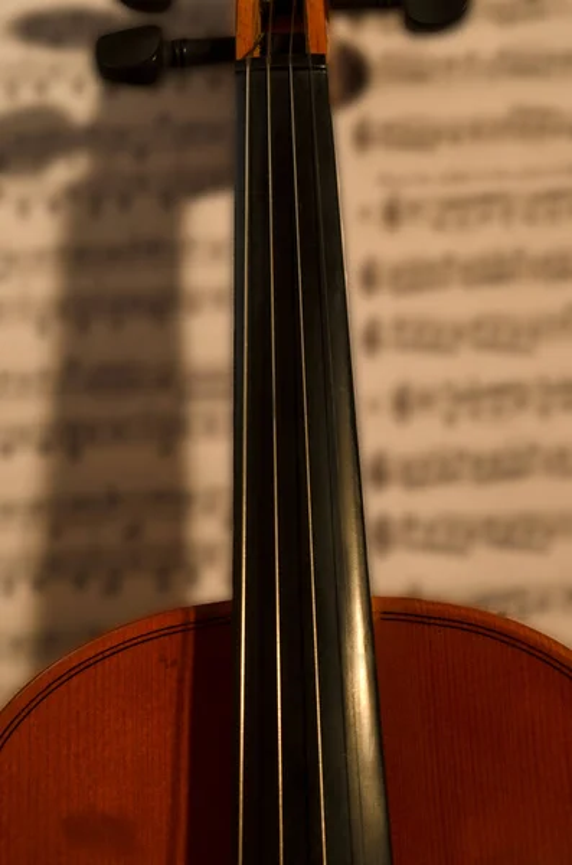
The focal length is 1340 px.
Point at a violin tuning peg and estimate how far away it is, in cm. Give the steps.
Pixel: (156, 54)
Endpoints: (95, 58), (234, 49)
Apparent span = √((234 - 95)² + (58 - 49)²) = 139 px
Real span ≈ 3.6 cm
Distance = focal length × real span / apparent span = 1340 × 3.6 / 139 = 34.7 cm
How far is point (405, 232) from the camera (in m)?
0.413
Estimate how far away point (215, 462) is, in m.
0.397
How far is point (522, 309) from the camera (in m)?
0.405
